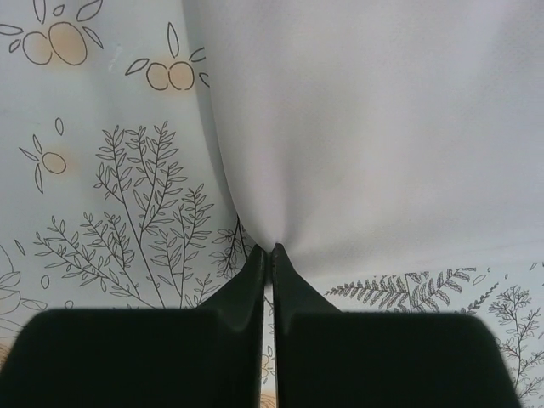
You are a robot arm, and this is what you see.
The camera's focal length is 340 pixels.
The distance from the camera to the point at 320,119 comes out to 12.9cm.
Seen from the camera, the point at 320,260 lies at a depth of 15.7cm.
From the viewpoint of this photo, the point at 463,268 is 17.3cm away.
